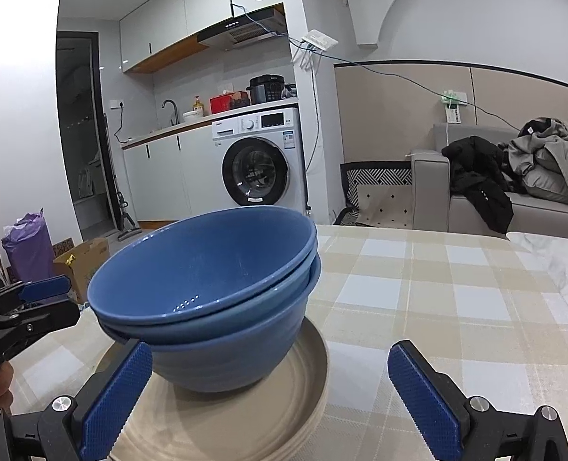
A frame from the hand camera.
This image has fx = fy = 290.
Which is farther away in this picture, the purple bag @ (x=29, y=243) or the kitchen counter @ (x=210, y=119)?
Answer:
The kitchen counter.
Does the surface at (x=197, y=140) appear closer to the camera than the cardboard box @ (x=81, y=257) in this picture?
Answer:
No.
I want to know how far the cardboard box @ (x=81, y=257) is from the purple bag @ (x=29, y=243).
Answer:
0.33 meters.
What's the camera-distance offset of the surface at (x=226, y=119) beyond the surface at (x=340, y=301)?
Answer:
1.63 meters.
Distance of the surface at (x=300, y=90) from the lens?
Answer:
1.75 meters.
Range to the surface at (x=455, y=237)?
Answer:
0.53 meters.
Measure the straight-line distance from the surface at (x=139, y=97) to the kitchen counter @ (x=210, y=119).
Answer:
1.44 meters.
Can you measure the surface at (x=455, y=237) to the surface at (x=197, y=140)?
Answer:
2.15 meters.
